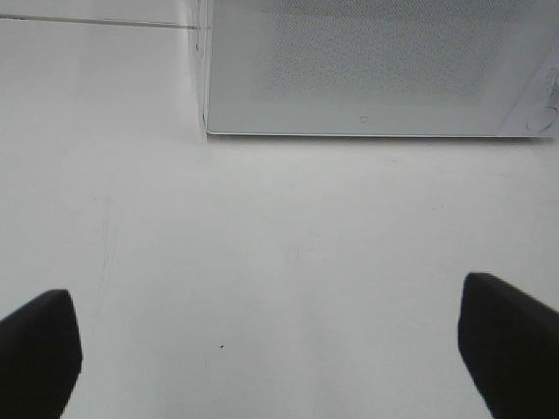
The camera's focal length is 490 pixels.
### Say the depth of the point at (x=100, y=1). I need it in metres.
About 0.697 metres

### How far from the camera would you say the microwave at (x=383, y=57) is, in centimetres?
About 46.3 centimetres

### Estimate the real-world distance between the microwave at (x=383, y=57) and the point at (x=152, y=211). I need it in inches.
About 10.3 inches

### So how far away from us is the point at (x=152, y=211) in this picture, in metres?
About 0.455 metres

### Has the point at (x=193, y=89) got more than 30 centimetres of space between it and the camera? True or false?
True

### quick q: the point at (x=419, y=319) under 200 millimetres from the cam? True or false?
False

